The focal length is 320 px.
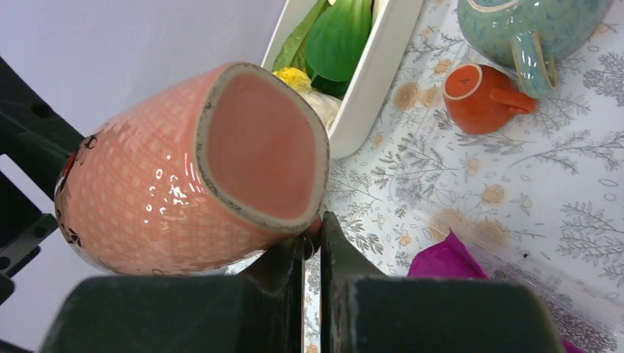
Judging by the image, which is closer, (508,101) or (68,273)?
(508,101)

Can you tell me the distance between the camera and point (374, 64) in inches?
15.41

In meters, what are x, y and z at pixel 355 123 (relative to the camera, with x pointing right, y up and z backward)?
(0.052, 0.073, -0.409)

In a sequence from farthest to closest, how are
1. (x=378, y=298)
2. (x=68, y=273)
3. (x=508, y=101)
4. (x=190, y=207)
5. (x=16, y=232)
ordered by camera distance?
(x=68, y=273)
(x=508, y=101)
(x=16, y=232)
(x=190, y=207)
(x=378, y=298)

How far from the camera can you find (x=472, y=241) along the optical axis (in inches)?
12.14

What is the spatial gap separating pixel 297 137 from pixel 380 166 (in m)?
0.335

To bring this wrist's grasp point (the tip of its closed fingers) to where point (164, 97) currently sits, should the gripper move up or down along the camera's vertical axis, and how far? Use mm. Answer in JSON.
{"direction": "up", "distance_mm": 42}

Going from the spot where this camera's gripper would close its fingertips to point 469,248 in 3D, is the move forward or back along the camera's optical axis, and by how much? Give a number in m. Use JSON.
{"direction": "forward", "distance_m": 0.160}

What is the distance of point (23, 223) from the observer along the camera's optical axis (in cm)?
16.1

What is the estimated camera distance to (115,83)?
0.494 m

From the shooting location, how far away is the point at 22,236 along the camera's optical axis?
0.514ft

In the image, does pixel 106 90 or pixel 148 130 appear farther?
pixel 106 90

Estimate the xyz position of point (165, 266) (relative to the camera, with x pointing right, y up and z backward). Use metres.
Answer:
(-0.045, -0.026, -0.094)

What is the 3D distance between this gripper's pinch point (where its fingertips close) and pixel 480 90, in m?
0.227

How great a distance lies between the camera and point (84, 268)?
1.872 feet

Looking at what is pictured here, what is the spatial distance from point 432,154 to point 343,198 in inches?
5.62

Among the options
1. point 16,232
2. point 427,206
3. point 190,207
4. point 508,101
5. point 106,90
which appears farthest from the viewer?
point 106,90

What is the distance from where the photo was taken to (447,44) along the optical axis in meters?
0.389

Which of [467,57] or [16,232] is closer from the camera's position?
[16,232]

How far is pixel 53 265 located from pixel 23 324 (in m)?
0.119

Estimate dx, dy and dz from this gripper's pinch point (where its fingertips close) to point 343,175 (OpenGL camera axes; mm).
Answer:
(42, 25, -321)

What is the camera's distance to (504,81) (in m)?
0.289

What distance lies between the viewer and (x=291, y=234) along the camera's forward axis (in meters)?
0.094

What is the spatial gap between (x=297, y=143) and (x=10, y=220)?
6.42 inches

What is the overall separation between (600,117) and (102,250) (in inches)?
13.68

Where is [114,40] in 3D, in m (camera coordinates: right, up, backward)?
(-0.302, 0.210, -0.474)

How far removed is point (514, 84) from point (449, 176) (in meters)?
0.108
